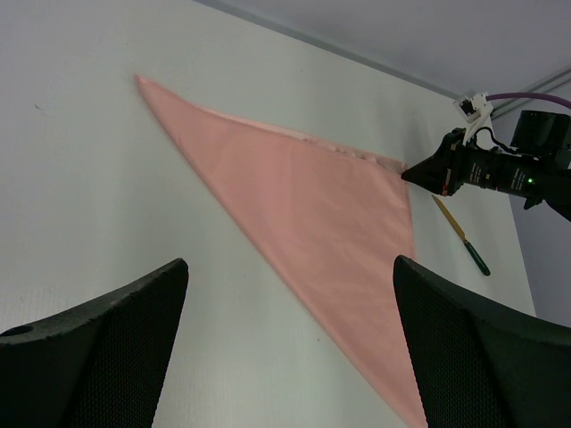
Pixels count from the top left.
Work out how far the point at pixel <459, 234> is from the camera's viewpoint. (Unit: cm) -> 68.1cm
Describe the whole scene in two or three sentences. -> A pink cloth is spread out on a plain, light-coloured tabletop, and a black robotic gripper reaches in from the right to its corner. A thin tool with a yellowish end and a dark green end lies on the table near that gripper. Two large black fingers of the camera's own gripper show at the bottom of the view.
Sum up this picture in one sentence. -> A pink cloth lies on a pale tabletop, with a black robotic gripper at its far right corner and two dark gripper fingers in the foreground.
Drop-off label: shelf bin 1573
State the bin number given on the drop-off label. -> Bin 1573
